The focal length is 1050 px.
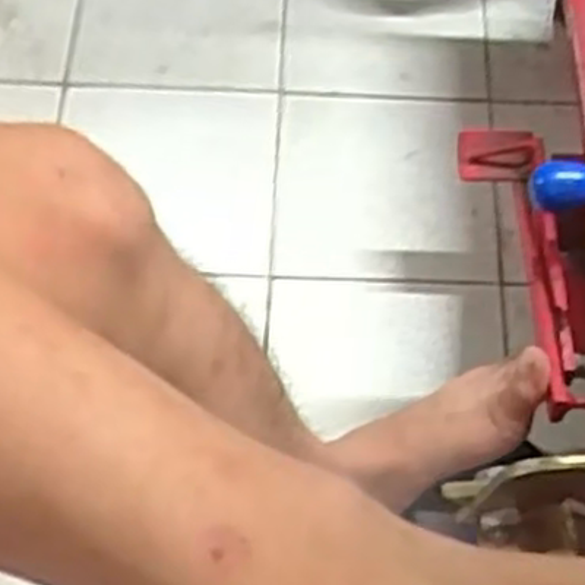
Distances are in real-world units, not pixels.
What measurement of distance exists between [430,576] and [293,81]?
0.80 metres

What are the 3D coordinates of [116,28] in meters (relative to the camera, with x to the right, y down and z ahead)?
(-0.168, -0.253, 1.025)

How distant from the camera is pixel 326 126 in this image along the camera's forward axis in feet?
3.18

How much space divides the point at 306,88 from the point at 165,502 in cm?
79.1

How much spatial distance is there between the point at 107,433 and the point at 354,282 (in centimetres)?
66.1

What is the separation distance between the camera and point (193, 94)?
0.99m

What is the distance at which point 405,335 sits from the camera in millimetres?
870

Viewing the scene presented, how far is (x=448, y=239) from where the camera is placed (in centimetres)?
90.7

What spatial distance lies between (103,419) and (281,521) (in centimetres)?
4.5

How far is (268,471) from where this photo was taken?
9.57 inches

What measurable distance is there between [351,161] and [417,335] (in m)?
0.18

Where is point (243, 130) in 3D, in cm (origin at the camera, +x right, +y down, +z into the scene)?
(-4.4, -14.8, 96.9)

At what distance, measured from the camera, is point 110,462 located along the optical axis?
231 millimetres

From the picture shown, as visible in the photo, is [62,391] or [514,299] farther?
[514,299]

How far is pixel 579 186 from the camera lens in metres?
0.69

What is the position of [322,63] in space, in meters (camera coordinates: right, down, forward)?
(0.029, -0.215, 0.989)

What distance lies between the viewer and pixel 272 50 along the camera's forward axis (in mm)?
1001

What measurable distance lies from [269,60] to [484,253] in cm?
28.1

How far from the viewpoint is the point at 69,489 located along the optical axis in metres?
0.23
